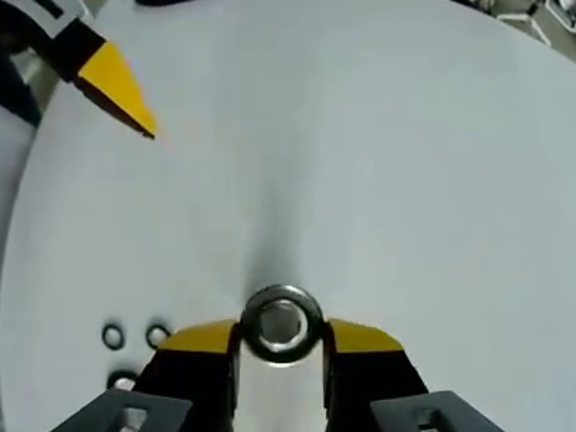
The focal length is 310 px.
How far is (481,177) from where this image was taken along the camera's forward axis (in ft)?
0.770

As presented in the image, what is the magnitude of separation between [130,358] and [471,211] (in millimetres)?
281

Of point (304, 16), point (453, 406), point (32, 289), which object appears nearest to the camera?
point (453, 406)

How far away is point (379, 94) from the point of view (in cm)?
24.5

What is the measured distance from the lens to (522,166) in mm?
244

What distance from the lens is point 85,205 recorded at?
0.201m

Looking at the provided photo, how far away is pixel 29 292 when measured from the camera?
0.179 meters

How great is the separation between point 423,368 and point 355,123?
0.642ft

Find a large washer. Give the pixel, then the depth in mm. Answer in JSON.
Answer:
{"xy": [282, 322], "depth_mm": 128}

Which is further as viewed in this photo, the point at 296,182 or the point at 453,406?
the point at 296,182

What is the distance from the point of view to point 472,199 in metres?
0.229

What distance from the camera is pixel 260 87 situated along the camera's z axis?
0.237 meters

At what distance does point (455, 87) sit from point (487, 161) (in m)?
0.082

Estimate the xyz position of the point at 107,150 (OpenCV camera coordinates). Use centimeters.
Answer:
(-14.3, -5.0, 21.3)

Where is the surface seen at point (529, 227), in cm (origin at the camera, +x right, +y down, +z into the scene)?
(23.0, 1.7, 22.9)

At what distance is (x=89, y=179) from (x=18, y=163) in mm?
91

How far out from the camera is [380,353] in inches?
3.35

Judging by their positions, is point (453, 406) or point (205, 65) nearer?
point (453, 406)
